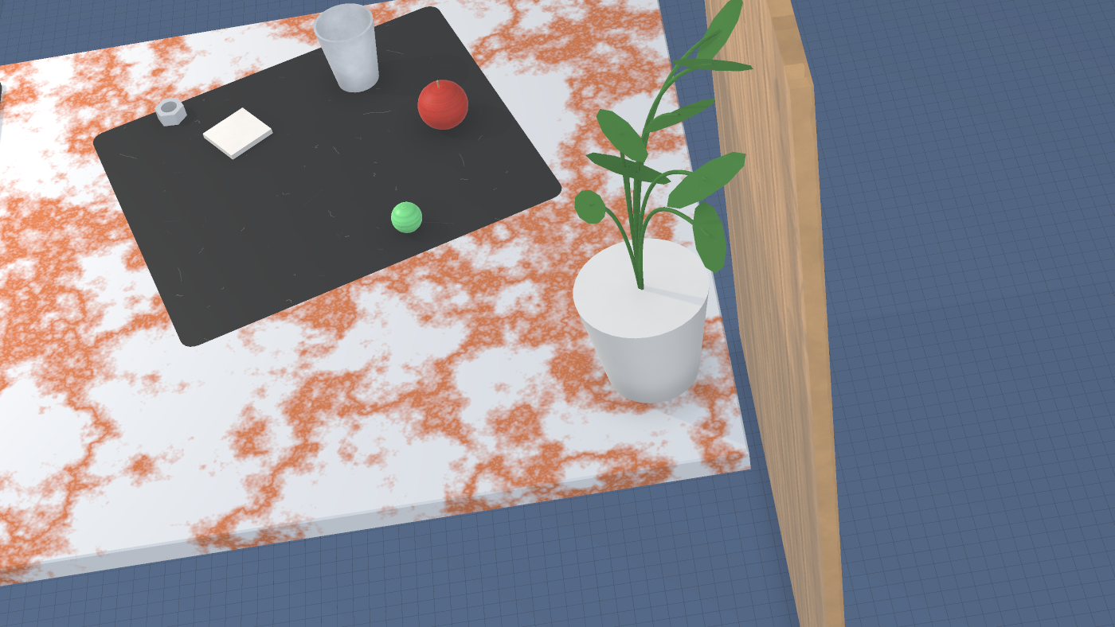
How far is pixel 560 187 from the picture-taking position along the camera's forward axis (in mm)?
2328

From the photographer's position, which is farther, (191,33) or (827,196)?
(191,33)

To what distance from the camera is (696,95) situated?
355.2 centimetres

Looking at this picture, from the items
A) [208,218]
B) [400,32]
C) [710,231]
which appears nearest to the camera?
[710,231]

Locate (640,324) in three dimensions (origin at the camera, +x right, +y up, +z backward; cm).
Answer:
(8.3, -1.1, -199.6)

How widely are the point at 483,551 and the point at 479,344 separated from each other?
822 mm

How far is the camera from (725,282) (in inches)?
127.40

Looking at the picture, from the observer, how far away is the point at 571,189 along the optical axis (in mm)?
2323

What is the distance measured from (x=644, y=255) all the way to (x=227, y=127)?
0.665 m

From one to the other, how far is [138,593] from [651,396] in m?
1.192

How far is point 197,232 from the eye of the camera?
92.92 inches

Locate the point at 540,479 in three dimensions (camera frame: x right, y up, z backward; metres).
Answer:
(-0.017, -0.168, -2.040)

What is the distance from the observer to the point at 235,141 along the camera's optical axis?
2452 mm

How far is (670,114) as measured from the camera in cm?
182.2

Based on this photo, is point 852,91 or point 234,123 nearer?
point 234,123

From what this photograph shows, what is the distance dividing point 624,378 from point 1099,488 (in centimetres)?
108.4

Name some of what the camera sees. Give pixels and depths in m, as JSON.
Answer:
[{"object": "tile", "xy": [237, 133], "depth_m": 2.461}, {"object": "nut", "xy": [170, 111], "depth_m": 2.491}]

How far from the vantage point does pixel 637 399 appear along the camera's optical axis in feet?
6.851
